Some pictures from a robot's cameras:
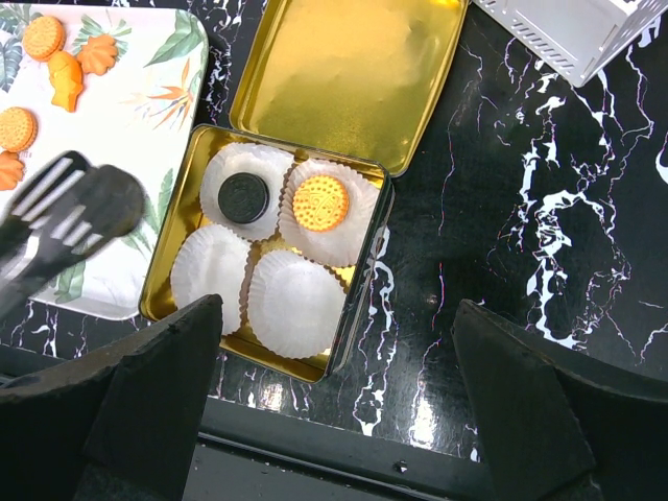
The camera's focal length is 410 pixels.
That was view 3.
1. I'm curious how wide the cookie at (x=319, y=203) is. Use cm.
4.8
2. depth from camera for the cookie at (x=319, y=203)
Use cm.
34.0
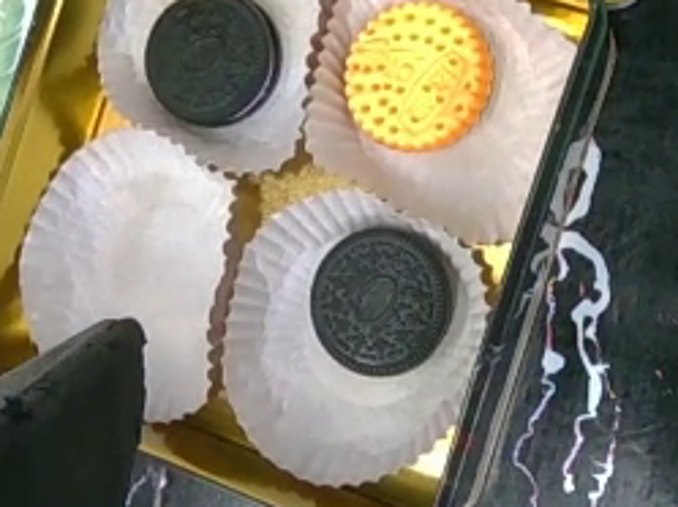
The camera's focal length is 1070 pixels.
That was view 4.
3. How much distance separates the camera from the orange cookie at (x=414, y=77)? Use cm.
33.4
